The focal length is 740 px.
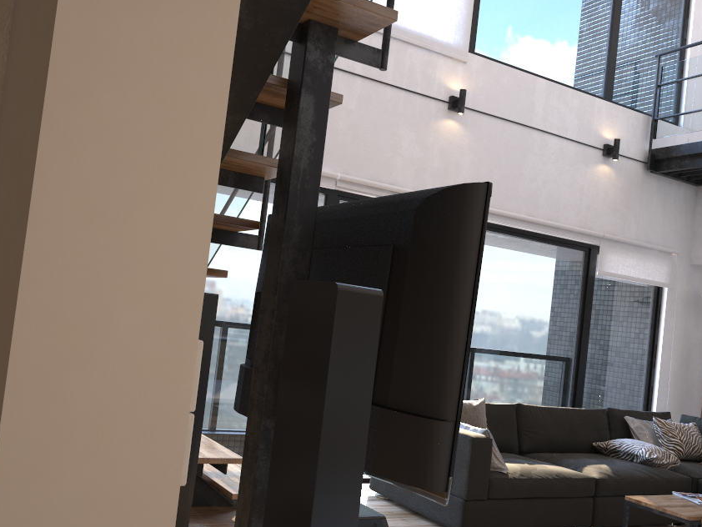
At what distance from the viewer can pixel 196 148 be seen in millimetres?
540

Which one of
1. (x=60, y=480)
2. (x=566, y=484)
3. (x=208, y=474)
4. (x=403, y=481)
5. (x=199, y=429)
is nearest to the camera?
(x=60, y=480)

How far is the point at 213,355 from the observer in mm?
4748

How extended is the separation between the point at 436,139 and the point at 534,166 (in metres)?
1.00

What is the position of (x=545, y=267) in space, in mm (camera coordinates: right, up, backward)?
(1635, -33, -6287)

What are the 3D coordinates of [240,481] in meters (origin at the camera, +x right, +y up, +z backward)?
(-0.32, -0.64, -2.13)

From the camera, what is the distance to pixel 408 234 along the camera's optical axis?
73.4 inches

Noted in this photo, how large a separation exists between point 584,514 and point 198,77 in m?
4.71

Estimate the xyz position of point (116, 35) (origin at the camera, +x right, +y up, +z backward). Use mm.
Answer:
(-163, 158, -511)

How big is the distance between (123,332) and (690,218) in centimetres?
745

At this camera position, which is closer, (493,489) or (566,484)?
(493,489)

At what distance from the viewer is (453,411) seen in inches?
67.3

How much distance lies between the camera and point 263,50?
6.05 ft

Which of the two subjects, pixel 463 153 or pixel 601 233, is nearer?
pixel 463 153

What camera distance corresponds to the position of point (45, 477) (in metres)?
0.48

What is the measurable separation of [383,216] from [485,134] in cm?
408

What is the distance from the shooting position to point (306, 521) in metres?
1.01

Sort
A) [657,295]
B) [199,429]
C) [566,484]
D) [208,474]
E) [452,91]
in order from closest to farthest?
[199,429]
[208,474]
[566,484]
[452,91]
[657,295]

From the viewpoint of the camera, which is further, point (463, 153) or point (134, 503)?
point (463, 153)

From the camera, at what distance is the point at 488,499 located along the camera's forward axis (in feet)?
14.0

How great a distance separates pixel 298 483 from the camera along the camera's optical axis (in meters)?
1.03

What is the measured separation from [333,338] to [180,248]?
1.68 ft

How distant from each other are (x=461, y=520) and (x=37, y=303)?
159 inches
